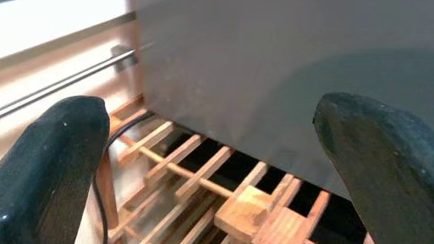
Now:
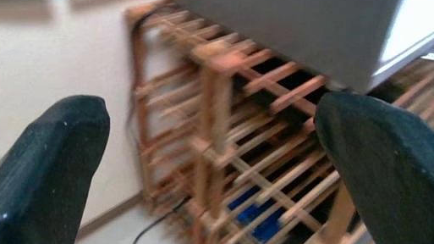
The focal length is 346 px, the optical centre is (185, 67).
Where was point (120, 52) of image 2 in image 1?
hidden
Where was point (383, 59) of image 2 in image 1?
out of view
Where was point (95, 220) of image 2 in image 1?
out of view
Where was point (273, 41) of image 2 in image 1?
[336, 181]
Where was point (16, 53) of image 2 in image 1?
out of view
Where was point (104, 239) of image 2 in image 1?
out of view
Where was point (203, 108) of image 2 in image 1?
out of view
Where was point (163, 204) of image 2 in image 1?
out of view
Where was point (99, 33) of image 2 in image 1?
hidden
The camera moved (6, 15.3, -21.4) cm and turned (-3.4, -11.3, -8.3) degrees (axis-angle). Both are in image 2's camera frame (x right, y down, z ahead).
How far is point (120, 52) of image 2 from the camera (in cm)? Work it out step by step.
Same point in image 1: hidden, so can't triangulate
Estimated depth ~ 71.8 cm
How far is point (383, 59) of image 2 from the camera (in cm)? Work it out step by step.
Same point in image 1: out of view, so can't triangulate
Estimated depth ~ 43.8 cm
